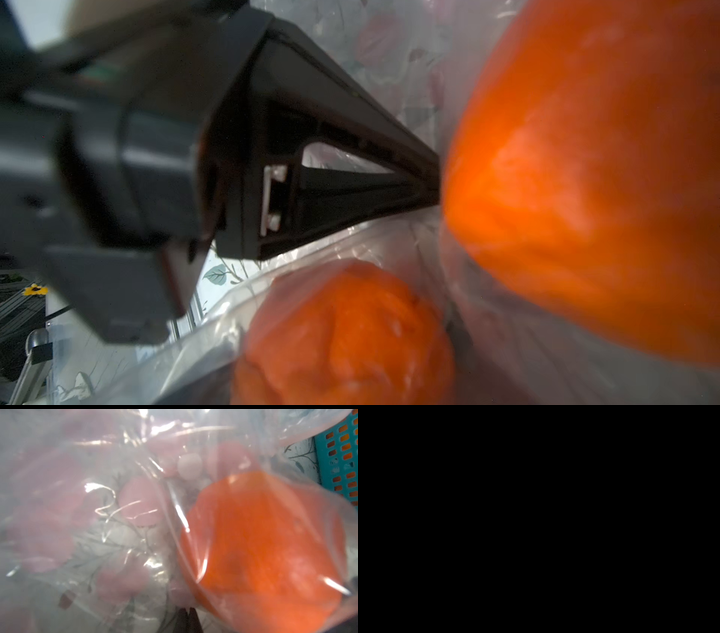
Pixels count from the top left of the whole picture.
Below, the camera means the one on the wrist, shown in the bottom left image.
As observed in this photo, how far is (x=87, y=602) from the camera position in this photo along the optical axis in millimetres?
76

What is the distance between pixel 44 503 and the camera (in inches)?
2.83

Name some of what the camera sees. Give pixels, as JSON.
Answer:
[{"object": "larger orange", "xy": [261, 556]}]

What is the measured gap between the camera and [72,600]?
0.240 feet

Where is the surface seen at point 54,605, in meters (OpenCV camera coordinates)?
(-0.053, 0.034, 0.070)

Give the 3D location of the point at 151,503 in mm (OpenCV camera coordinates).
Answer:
(-15, -9, 93)

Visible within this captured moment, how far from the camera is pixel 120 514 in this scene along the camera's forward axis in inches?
3.38

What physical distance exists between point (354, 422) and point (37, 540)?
0.300 meters

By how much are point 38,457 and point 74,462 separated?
1.3cm

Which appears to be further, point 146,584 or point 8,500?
point 146,584

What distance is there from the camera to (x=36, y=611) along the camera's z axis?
0.067m

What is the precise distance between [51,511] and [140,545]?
1.64 inches

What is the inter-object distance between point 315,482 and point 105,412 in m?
0.253

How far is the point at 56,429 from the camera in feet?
0.249

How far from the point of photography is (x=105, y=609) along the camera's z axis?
3.10 inches

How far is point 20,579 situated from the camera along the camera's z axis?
0.066 m
